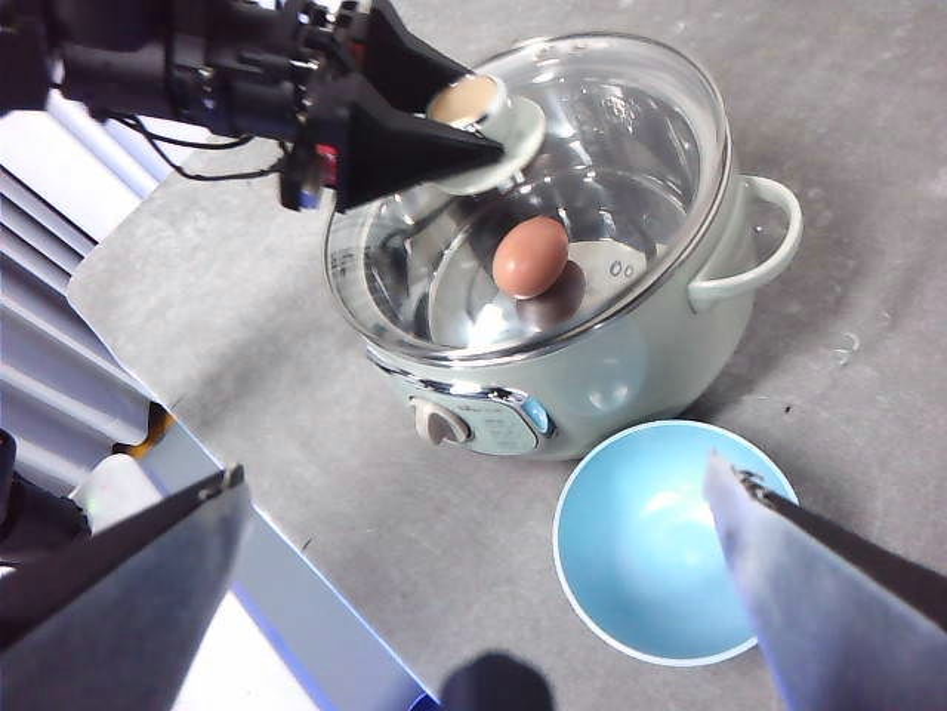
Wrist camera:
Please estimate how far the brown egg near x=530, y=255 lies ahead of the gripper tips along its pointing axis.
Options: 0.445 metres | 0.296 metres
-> 0.296 metres
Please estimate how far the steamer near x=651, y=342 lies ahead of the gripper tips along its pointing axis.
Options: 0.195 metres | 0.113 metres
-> 0.195 metres
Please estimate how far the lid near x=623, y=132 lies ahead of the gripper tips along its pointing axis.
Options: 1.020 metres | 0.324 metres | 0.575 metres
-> 0.324 metres
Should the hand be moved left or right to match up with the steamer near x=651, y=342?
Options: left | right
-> right
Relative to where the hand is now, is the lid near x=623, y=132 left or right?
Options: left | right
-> right
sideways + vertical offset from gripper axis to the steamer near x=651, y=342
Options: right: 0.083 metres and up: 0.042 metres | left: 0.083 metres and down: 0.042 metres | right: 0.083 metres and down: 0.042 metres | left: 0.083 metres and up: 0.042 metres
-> right: 0.083 metres and down: 0.042 metres
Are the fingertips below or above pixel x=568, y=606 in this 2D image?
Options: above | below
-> above
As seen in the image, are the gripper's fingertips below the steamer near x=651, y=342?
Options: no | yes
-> yes
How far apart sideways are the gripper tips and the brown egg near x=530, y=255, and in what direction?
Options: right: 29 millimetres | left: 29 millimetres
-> right: 29 millimetres
